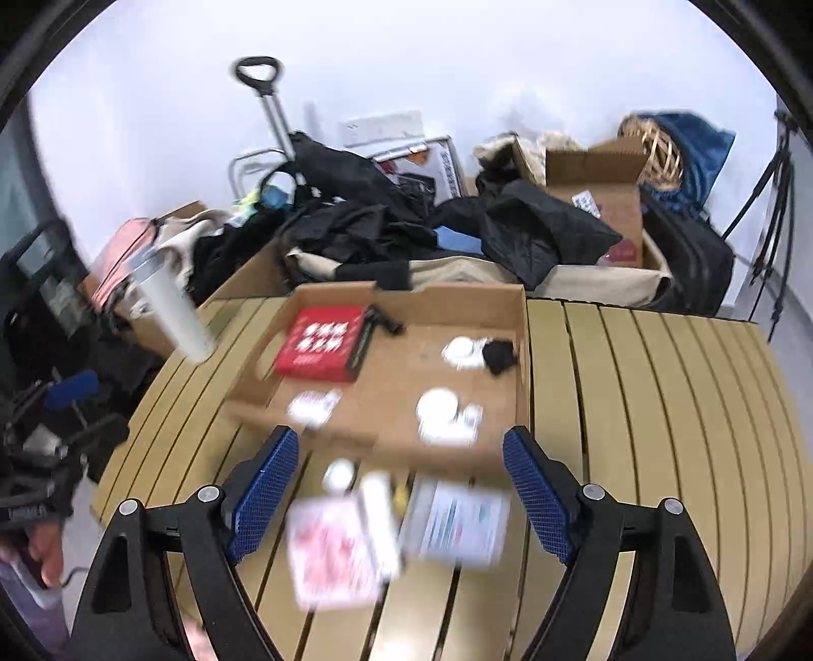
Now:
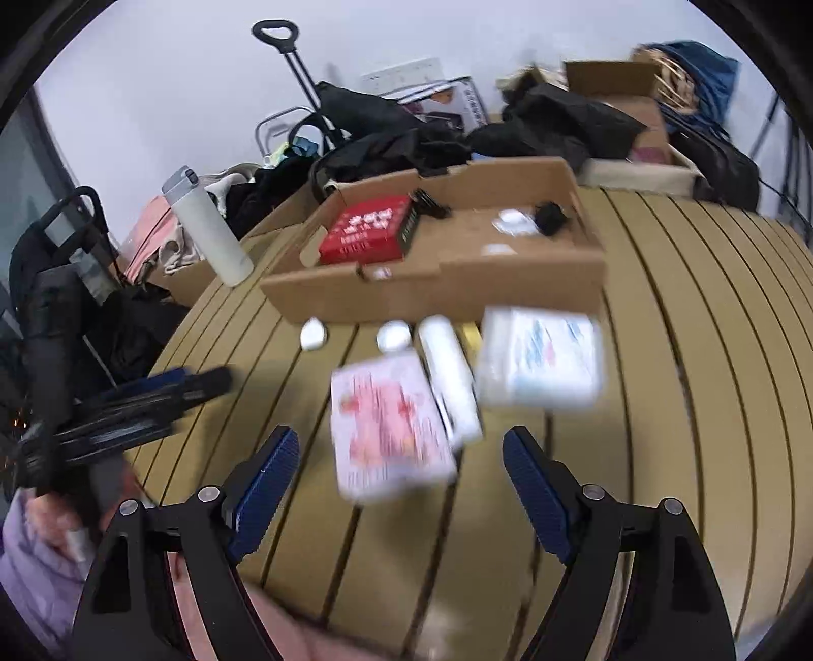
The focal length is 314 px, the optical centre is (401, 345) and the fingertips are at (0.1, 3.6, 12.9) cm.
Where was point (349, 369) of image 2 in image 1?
[303, 505]
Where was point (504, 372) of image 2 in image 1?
[420, 540]
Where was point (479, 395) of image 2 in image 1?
[401, 549]
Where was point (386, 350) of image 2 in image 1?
[332, 491]
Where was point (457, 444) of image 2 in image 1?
[383, 579]
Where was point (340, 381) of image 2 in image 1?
[296, 514]
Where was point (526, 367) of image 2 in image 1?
[437, 540]
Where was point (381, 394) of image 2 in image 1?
[327, 534]
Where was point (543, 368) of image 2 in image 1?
[450, 543]
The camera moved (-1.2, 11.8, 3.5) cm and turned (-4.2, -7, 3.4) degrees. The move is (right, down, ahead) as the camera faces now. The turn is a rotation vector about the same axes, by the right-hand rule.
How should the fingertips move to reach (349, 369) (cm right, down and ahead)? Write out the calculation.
Match in image 1: (303, 505)
Lens distortion: too large to triangulate
Estimated depth: about 24.5 cm
Right of the camera = (x - centre x) * depth / focal length = (349 - 401) * 24.5 / 314 = -4.1 cm
Down from the camera = (y - centre y) * depth / focal length = (369 - 345) * 24.5 / 314 = 1.9 cm
From the fingertips = (right, down, depth) - fingertips = (-4.1, 1.9, 24.5) - (0.1, 3.6, 12.9) = (-4.2, -1.7, 11.6) cm
If I closed now, would that point be between the fingertips? no
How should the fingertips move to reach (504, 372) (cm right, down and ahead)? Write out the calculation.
Match in image 1: (420, 540)
Lens distortion: too large to triangulate
Estimated depth: about 17.6 cm
Right of the camera: about 6.0 cm
Down from the camera: about 1.6 cm
From the fingertips = (right, down, depth) - fingertips = (6.0, 1.6, 17.6) - (0.1, 3.6, 12.9) = (5.9, -2.0, 4.7) cm
If I closed now, would that point be between the fingertips? no
